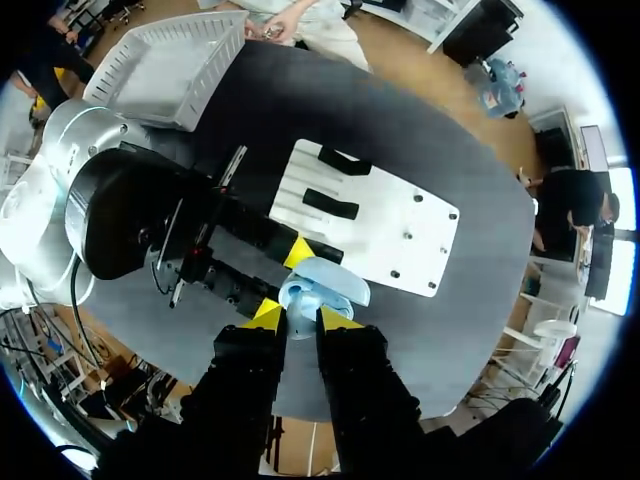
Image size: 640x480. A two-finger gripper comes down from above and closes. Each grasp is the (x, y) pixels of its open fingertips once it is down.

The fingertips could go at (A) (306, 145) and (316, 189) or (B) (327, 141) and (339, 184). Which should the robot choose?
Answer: B

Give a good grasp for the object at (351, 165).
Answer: [[336, 179], [345, 152]]

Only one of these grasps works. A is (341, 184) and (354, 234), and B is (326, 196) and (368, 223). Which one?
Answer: A

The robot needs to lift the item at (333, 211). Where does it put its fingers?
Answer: [[305, 182], [351, 226]]

